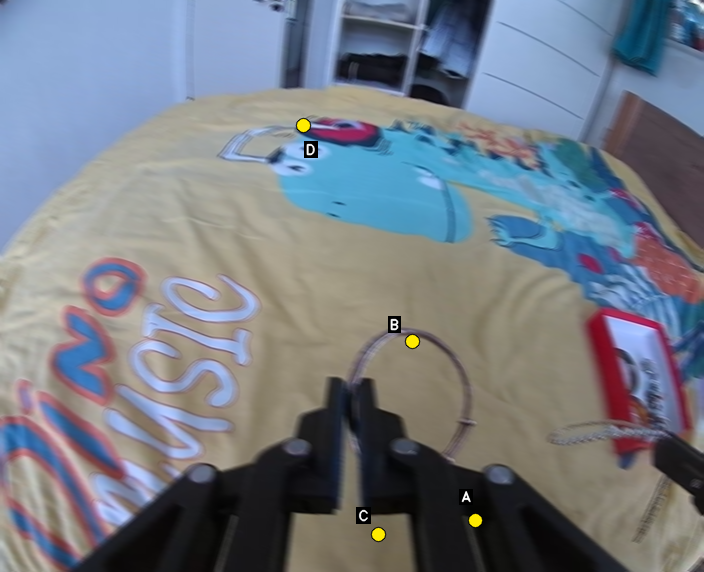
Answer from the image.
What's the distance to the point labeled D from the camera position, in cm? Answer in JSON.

{"value_cm": 66.4}

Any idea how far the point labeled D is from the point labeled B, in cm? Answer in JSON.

{"value_cm": 59.7}

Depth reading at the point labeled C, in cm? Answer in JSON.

{"value_cm": 17.4}

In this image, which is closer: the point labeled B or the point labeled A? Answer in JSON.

{"value": "point labeled A"}

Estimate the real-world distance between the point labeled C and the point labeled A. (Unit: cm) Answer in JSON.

{"value_cm": 17.2}

